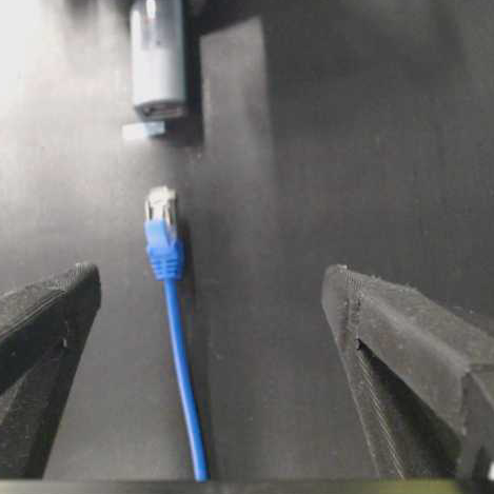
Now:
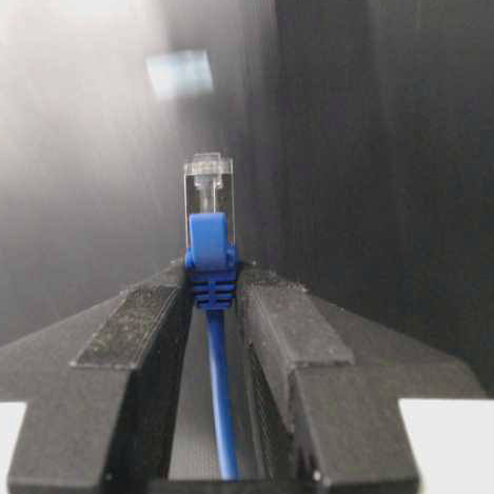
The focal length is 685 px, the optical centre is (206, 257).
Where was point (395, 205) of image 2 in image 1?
[285, 196]
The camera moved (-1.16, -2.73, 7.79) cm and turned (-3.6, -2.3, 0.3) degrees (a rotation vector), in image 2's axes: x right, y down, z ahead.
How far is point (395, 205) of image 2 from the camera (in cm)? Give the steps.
In image 1: (285, 196)
Lens distortion: small
Corrected for the turn = (285, 196) rotated by (3.6, 2.3, -0.3) degrees = (313, 151)
Shift in x = 313 - 395 = -82 px
Pixels from centre = 313 - 206 = 107 px
Depth = (focal length * move right - pixels from centre * move ahead) / shift = (685 * (-1.16) - 107 * 7.79) / (-82) = (-794.6 - 833.53) / (-82) = -1628.13 / (-82) = 19.9 cm
